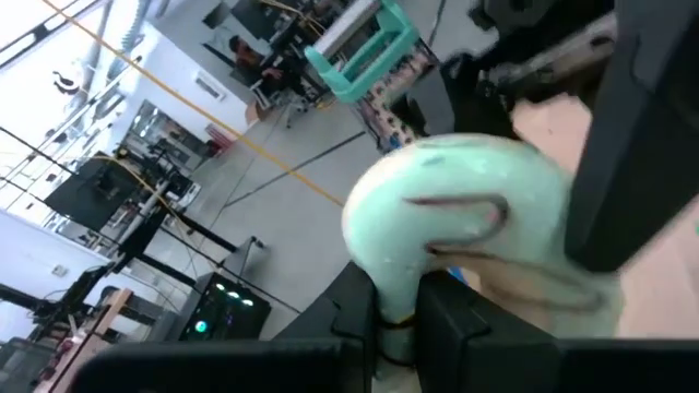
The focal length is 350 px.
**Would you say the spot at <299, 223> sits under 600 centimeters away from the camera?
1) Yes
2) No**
1)

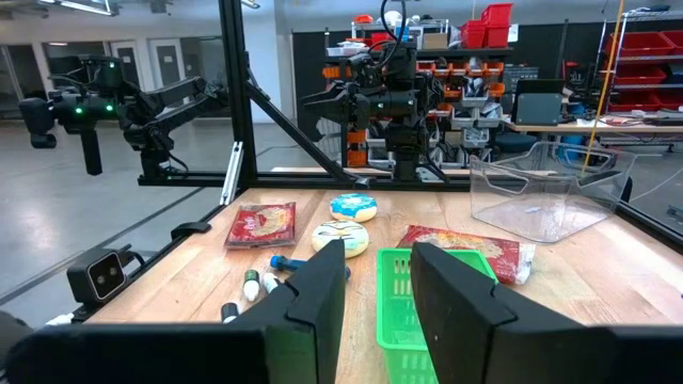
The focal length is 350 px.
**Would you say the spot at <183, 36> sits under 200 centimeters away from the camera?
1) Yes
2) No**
2)

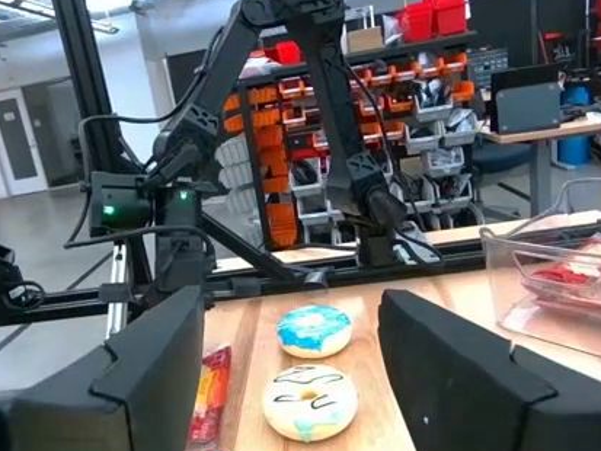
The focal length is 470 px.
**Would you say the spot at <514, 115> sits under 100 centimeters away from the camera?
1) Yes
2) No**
2)

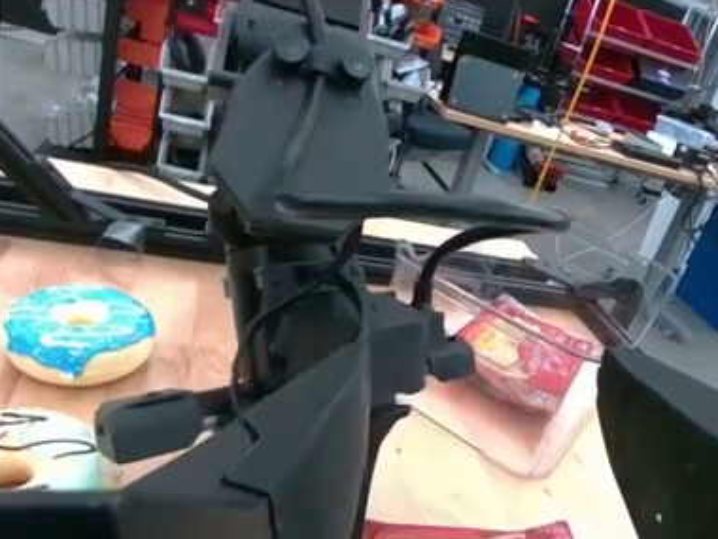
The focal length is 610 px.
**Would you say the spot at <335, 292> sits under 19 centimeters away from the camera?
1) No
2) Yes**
1)

